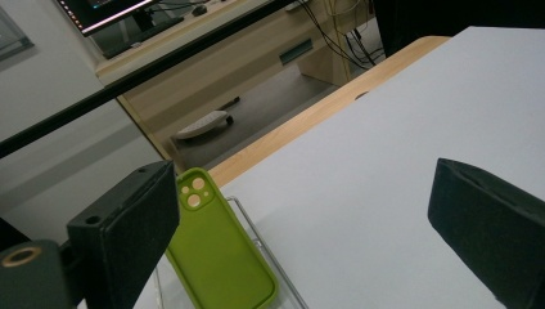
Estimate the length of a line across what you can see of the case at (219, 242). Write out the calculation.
Physical size ≈ 7.5 cm
Opposite edges: (176, 271), (244, 227)
Apparent size = √((244 - 176)² + (271 - 227)²) = 81 px
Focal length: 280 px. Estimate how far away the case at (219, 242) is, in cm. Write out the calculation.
Depth = focal length × physical size / apparent size = 280 × 7.5 / 81 = 25.9 cm
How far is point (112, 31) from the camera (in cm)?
173.2
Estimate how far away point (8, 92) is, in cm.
103.8
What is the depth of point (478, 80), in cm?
41.2
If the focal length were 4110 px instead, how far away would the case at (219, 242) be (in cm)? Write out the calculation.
Depth = focal length × physical size / apparent size = 4110 × 7.5 / 81 = 380.6 cm
